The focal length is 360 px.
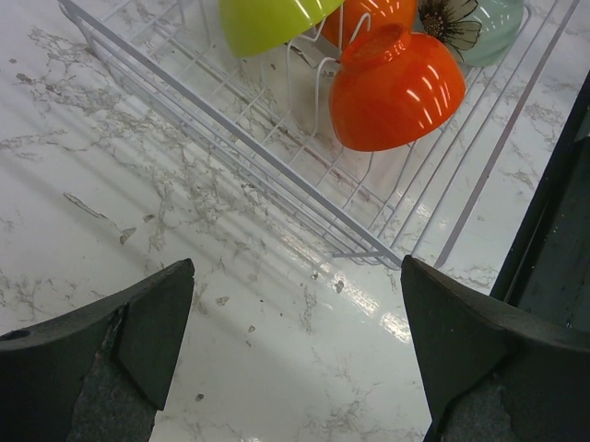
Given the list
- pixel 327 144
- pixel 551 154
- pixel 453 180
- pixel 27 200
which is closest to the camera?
pixel 27 200

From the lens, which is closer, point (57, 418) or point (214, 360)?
point (57, 418)

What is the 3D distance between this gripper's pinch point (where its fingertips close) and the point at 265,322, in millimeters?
167

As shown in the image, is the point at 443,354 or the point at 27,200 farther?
the point at 27,200

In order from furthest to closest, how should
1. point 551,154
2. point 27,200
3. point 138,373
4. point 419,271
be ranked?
point 551,154, point 27,200, point 419,271, point 138,373

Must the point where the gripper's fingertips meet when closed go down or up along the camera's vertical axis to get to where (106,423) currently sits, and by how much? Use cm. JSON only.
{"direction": "down", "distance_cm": 2.9}

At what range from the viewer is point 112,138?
29.9 centimetres

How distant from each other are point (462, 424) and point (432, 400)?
0.021 meters

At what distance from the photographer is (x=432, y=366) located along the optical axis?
0.113 metres

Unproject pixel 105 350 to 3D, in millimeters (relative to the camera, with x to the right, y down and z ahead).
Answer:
(-45, 30, 83)

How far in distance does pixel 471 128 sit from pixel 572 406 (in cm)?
41.0

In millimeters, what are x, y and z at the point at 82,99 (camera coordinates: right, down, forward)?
(-182, -102, 299)

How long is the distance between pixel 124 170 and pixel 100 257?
73 mm

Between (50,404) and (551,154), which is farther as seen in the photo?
(551,154)

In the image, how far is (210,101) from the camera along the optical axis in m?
0.330

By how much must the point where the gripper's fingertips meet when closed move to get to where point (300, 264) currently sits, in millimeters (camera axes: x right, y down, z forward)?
(1, 19, 170)

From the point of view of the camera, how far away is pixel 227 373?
0.930ft

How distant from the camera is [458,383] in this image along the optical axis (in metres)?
0.095

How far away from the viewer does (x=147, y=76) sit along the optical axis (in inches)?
12.29

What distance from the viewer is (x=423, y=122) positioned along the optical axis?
25.7 cm

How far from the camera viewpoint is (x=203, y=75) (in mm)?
334

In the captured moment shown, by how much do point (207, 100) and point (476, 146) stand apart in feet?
0.974

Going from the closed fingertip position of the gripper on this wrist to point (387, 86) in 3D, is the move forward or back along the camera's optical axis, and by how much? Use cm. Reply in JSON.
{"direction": "forward", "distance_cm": 10.5}

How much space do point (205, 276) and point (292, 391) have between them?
0.118 metres

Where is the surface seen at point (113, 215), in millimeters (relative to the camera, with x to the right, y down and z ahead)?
(-149, -6, 286)

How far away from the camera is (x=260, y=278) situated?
30.7 cm

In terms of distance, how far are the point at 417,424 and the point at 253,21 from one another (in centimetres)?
35.6
